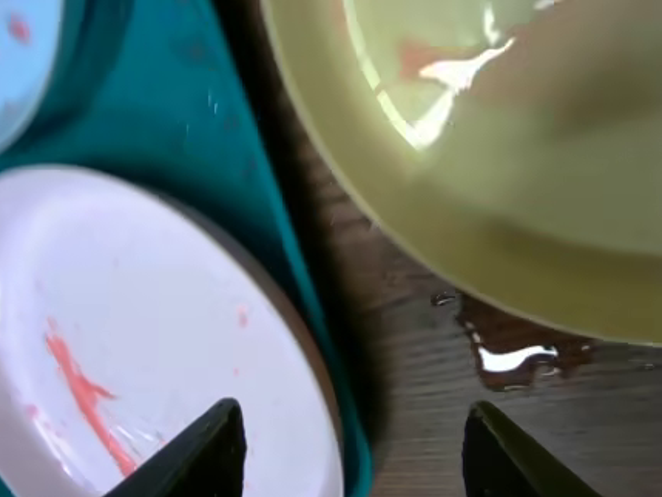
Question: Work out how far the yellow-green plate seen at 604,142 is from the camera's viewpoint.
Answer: 4.9 inches.

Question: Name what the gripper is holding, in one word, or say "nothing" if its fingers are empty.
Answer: nothing

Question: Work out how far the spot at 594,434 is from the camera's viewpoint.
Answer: 6.2 inches.

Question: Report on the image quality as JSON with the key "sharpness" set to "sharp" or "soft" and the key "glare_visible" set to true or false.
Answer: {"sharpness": "soft", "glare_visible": true}

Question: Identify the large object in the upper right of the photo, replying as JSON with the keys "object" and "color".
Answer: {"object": "plate or shallow bowl", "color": "yellow-green"}

